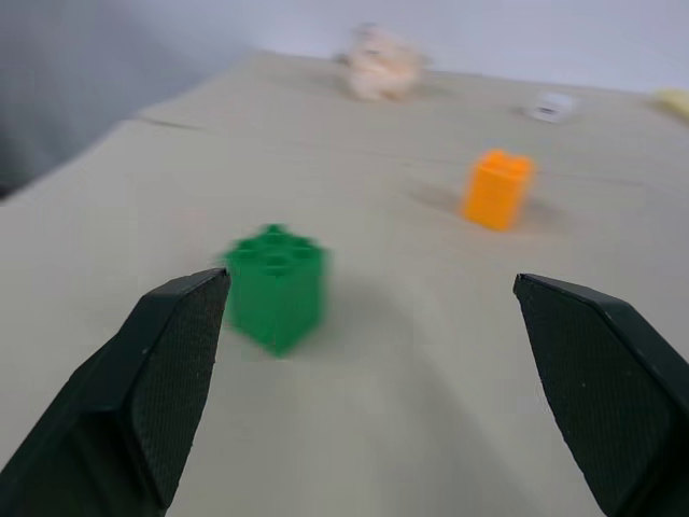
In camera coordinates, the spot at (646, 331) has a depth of 6.9 cm.
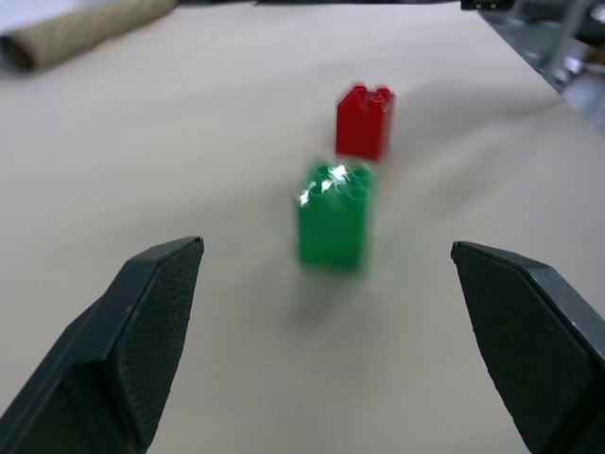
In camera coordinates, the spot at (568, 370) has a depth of 6.1 cm.
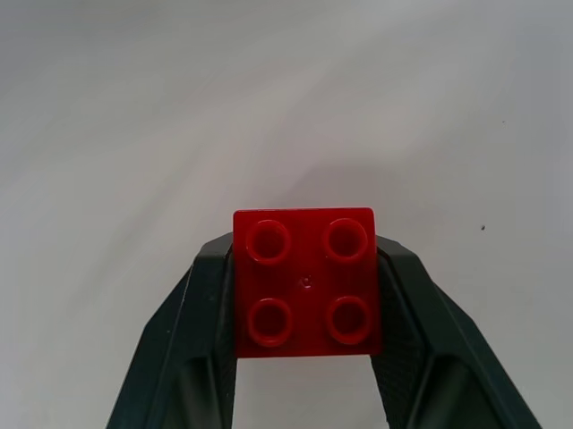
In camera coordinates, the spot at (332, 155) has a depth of 12.5 cm.
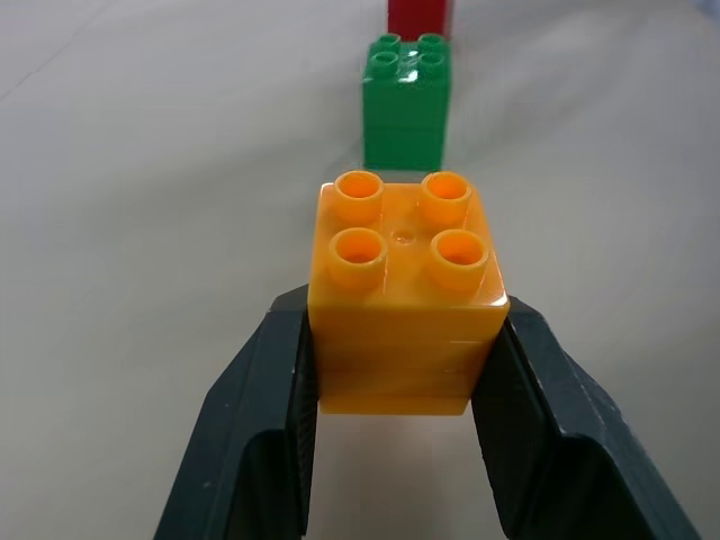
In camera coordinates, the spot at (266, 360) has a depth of 6.6 cm.
